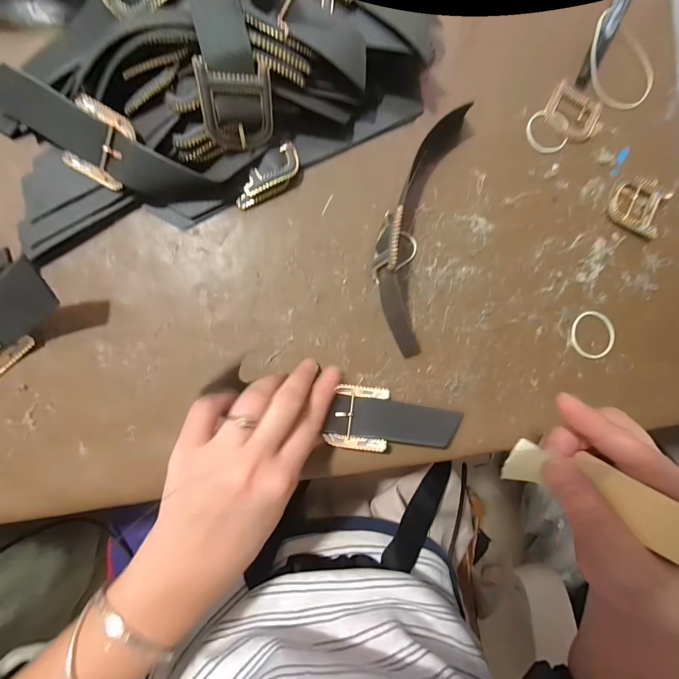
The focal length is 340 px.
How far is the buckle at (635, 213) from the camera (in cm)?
30.7
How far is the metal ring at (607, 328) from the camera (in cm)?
29.6
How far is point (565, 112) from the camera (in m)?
0.304
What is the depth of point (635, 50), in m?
0.305
